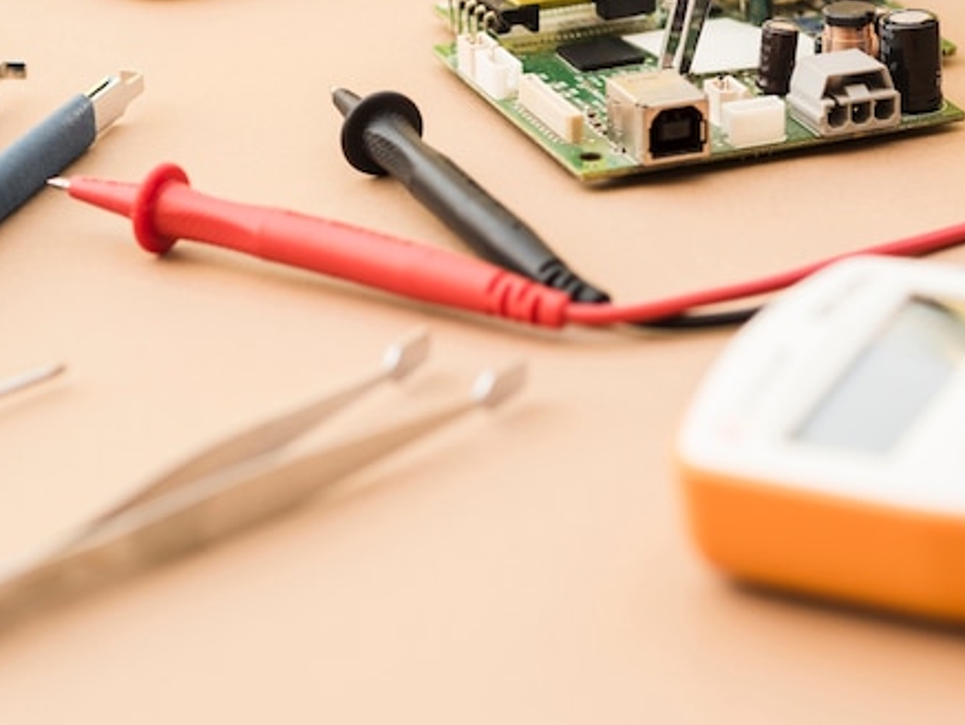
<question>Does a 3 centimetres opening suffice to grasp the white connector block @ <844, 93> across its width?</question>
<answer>Yes</answer>
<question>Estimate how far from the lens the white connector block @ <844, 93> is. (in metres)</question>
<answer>0.423 metres</answer>
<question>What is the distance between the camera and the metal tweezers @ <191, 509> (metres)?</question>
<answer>0.341 metres</answer>
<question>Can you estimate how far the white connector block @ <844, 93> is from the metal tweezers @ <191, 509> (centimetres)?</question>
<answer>13.1 centimetres</answer>
